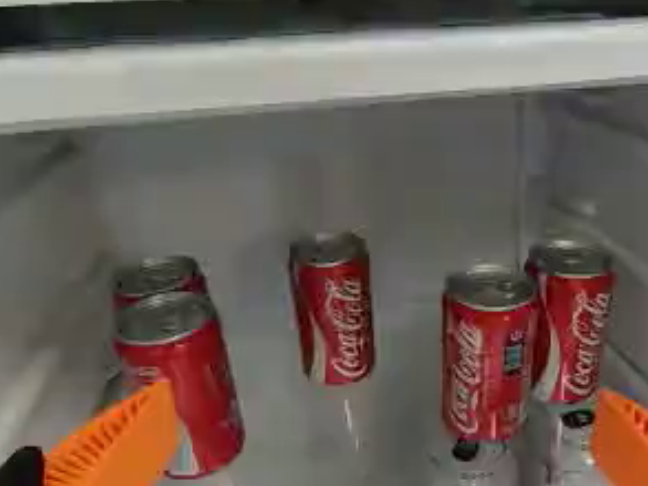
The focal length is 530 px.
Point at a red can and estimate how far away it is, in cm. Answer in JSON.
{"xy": [489, 301], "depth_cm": 29.9}
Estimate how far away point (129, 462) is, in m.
0.15
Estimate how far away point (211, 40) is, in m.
0.16
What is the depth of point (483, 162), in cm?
50.2
